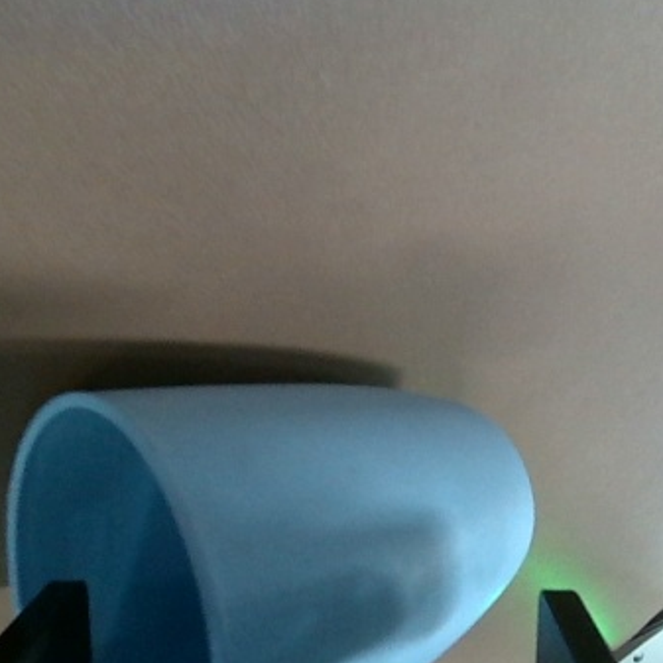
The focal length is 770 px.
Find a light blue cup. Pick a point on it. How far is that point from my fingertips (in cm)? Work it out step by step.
Where the fingertips would meet: at (314, 631), depth ≈ 16.4 cm
Light blue cup: at (284, 549), depth ≈ 12.3 cm
Forward = object depth - fingertip depth = 12.3 - 16.4 = -4.1 cm
Right of the fingertips ≈ -0.2 cm
Down from the fingertips ≈ -2.9 cm
Straight-line distance = sqrt(forward^2 + right^2 + down^2) = sqrt((-4.1)^2 + (-0.2)^2 + (-2.9)^2) = 5.0 cm
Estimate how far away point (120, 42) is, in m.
0.11
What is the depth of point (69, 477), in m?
0.16
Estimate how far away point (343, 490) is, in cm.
13.9
